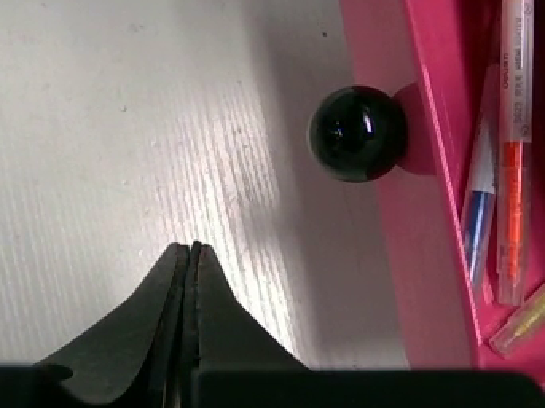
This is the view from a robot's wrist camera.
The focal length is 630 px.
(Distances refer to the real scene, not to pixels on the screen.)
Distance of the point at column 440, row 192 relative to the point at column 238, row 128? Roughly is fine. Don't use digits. thirteen centimetres
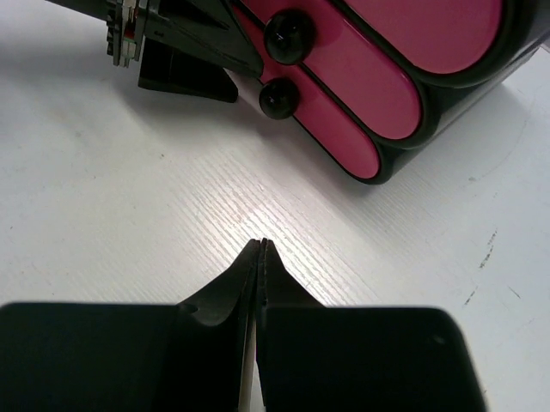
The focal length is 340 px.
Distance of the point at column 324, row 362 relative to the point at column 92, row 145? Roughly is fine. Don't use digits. twenty-nine centimetres
